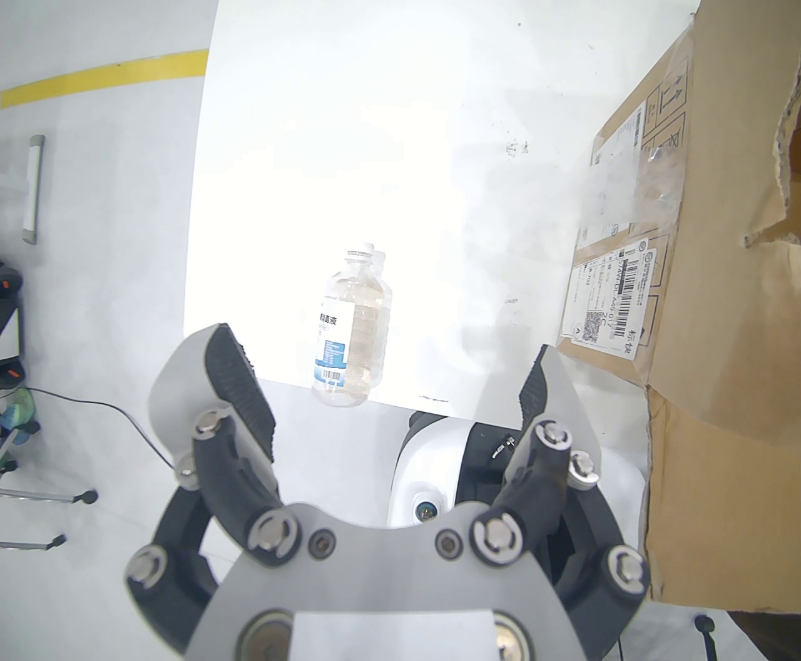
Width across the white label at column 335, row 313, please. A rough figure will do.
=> 35 millimetres.
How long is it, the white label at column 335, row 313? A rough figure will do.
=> 88 millimetres.
